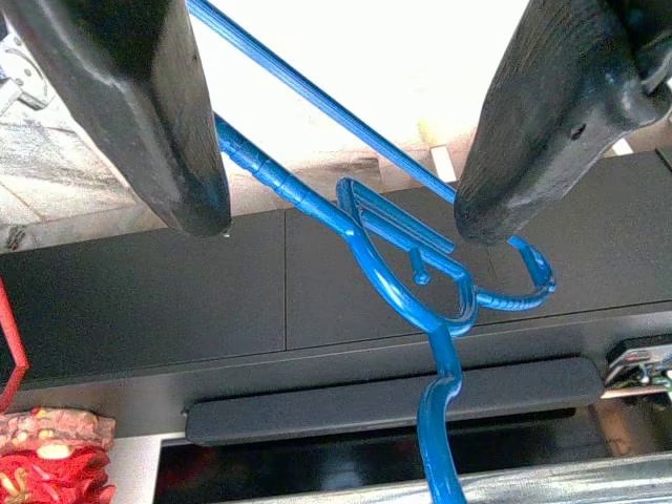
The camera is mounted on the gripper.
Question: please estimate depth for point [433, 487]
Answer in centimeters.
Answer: 10.2

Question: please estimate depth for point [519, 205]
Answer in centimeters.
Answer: 7.9

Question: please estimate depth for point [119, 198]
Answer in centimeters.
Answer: 113.3

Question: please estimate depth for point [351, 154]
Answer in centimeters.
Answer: 107.6

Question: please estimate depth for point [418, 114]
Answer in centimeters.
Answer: 98.6

